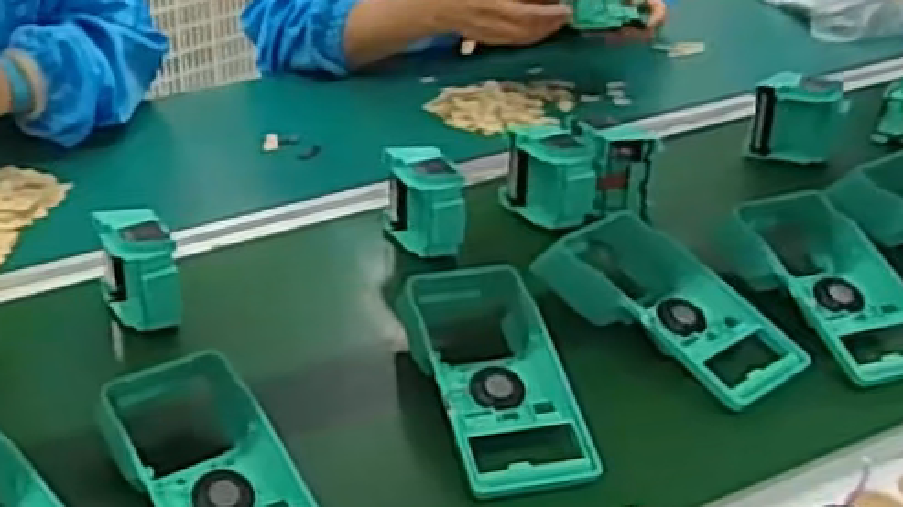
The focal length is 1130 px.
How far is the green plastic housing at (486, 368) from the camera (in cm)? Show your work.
Endpoints: (447, 271), (541, 491)
Physical size ≈ 15.5 cm
Size in the image = √((541 - 447)² + (491 - 271)²) = 239 px
Depth = focal length × physical size / size in the image = 1130 × 15.5 / 239 = 73.3 cm
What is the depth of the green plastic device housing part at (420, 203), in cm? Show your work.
Endpoints: (426, 146), (426, 260)
Physical size ≈ 9.0 cm
Size in the image = 260 - 146 = 114 px
Depth = focal length × physical size / size in the image = 1130 × 9.0 / 114 = 89.2 cm
